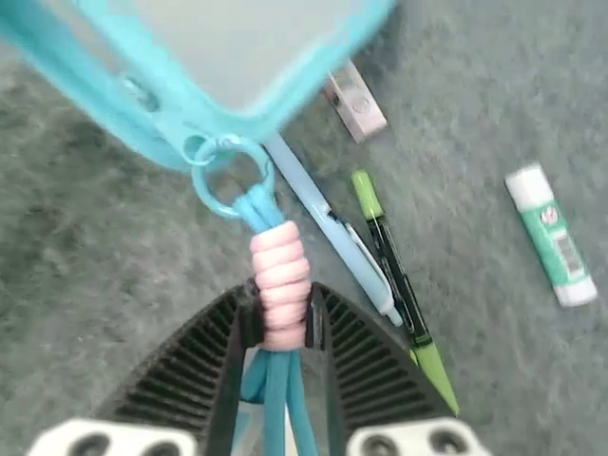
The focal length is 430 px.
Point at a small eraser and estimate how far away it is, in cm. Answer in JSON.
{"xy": [357, 102], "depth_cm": 23.7}
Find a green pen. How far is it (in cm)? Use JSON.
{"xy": [399, 276], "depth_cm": 23.0}
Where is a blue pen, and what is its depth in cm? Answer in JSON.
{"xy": [333, 229], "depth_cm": 22.5}
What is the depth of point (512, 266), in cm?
25.0
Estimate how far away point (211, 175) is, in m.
0.226
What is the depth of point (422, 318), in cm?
22.7
